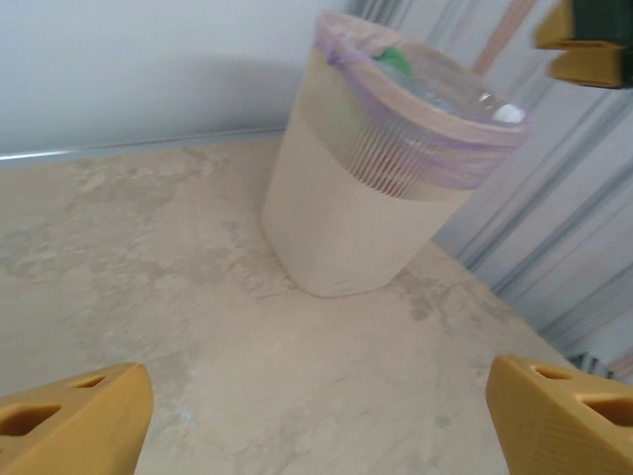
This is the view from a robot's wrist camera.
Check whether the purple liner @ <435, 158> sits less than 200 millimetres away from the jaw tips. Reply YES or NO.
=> NO
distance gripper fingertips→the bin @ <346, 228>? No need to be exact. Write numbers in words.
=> three hundred seventy millimetres
